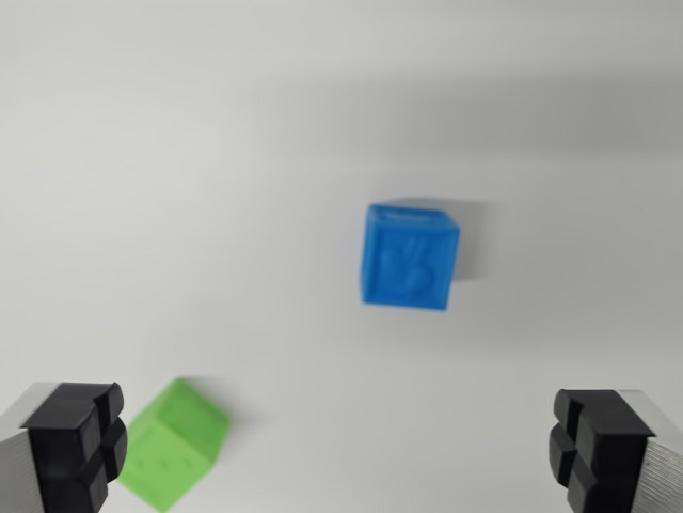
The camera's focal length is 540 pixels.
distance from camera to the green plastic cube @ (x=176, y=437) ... 35.8 cm
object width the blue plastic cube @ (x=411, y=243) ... 5.6 cm
